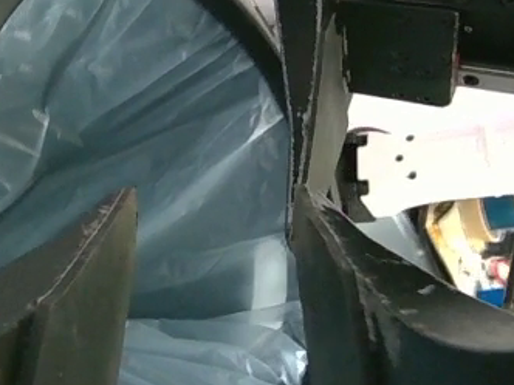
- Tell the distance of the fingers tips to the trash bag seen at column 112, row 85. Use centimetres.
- 12.1cm in a straight line.
